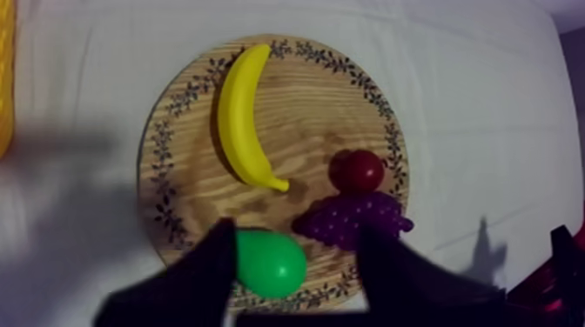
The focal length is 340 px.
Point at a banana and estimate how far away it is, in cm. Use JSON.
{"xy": [240, 144], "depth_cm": 31.6}
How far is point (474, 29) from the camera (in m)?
0.562
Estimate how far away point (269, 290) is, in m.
0.301
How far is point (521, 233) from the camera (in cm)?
56.5
